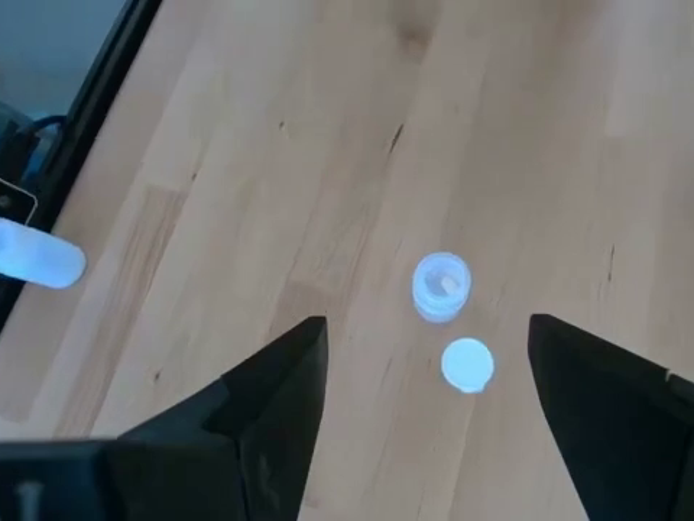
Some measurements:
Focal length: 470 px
the small bottle @ (10, 248) left-right offset from the jaws (centimeters; positive means left) = 24.6
forward gripper travel left to the small bottle @ (10, 248) (centimeters) = 17.2
